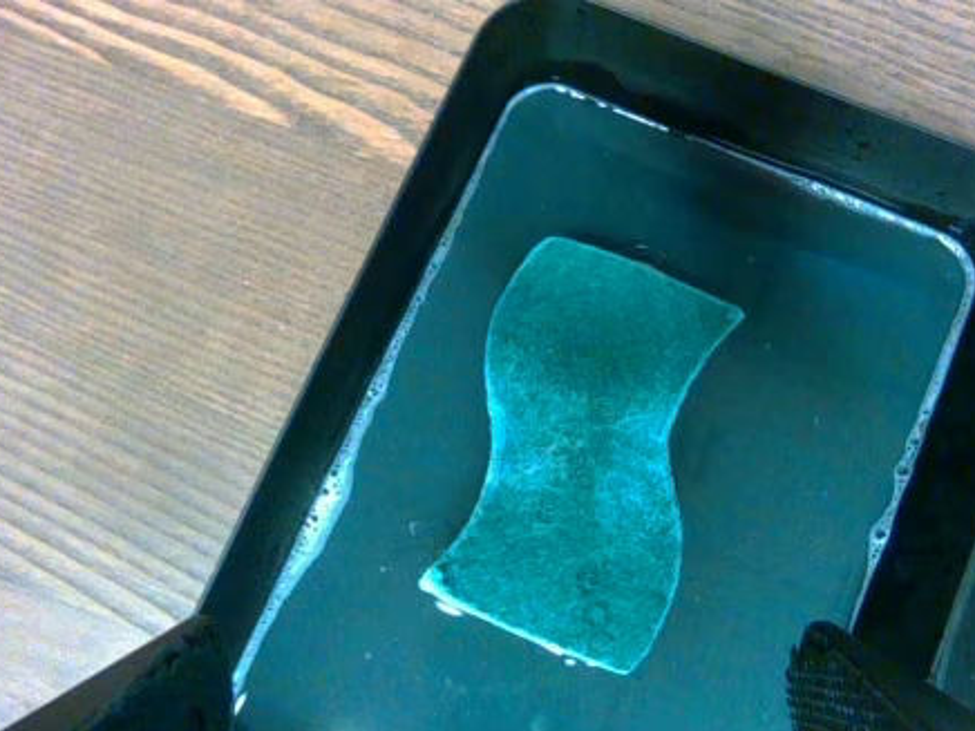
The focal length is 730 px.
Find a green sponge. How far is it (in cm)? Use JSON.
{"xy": [557, 566], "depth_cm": 20.4}
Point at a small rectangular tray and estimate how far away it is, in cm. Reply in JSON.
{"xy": [886, 244], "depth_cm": 24.0}
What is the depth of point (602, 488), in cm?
20.7
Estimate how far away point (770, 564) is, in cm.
22.8
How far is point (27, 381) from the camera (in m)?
0.248
